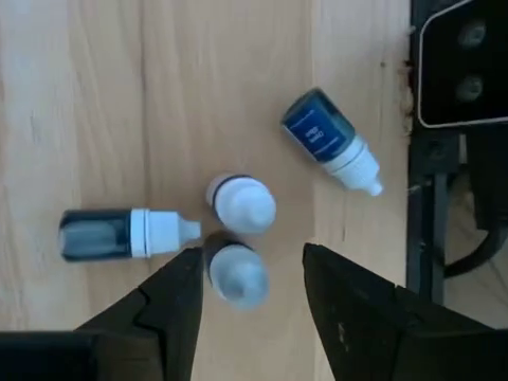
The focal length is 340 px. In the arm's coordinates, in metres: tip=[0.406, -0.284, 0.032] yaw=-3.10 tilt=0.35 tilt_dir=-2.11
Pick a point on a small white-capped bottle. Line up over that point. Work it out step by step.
Small white-capped bottle: at (241, 200)
Spot straight below the gripper: (251, 254)
Error right in the picture: about -0.004 m
Error up in the picture: about 0.017 m
Picture right, in the arm's axes = (cos(yaw), sin(yaw)) = (cos(-3.10), sin(-3.10)) = (-0.999, -0.042)
Picture up, in the arm's axes = (-sin(yaw), cos(yaw)) = (0.042, -0.999)
Move = error right * picture right + error up * picture up = -0.004 * (-0.999, -0.042) + 0.017 * (0.042, -0.999) = (0.005, -0.017) m
Target = tip + move = (0.406, -0.284) + (0.005, -0.017) = (0.411, -0.301) m
Distance to move = sqrt(0.005^2 + (-0.017)^2) = 0.018 m
Lined up before the move (within 0.02 m)? 0.018 < 0.02, so yes
